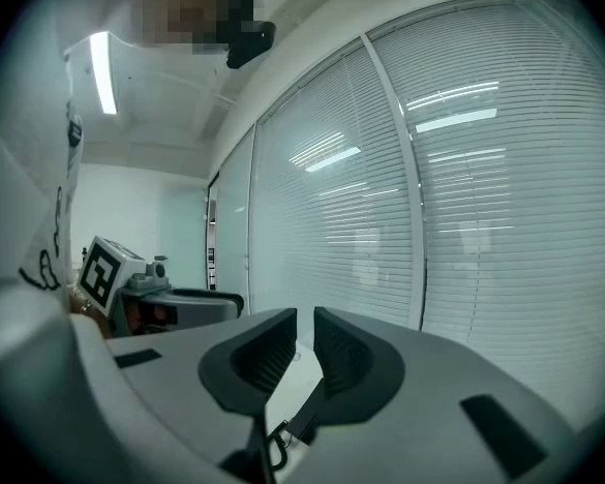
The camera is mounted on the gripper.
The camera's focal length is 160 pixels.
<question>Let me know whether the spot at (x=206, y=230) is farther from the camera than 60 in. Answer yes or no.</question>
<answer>Yes.</answer>
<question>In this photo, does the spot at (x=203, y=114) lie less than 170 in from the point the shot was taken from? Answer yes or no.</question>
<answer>Yes.</answer>
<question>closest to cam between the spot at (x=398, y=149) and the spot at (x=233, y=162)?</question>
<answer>spot at (x=398, y=149)</answer>
